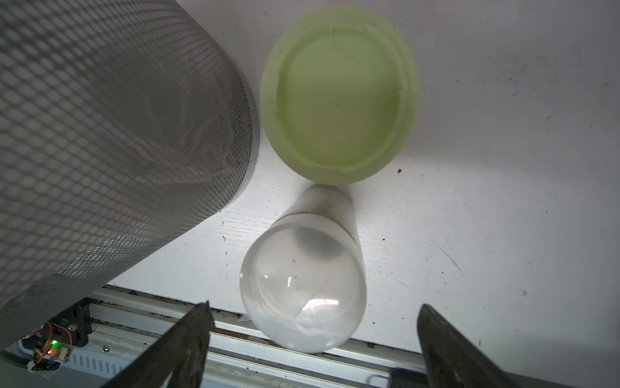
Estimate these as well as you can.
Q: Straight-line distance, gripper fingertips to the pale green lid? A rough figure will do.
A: Approximately 4 inches.
